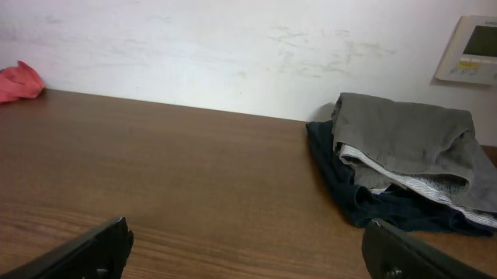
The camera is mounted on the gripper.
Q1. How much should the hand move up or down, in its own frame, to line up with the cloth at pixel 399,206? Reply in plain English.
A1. Move the gripper 15.2 centimetres down.

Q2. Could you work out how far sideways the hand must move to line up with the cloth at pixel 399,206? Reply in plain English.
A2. 20.5 centimetres to the right, roughly.

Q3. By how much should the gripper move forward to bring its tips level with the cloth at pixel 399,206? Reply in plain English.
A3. Approx. 19.8 centimetres.

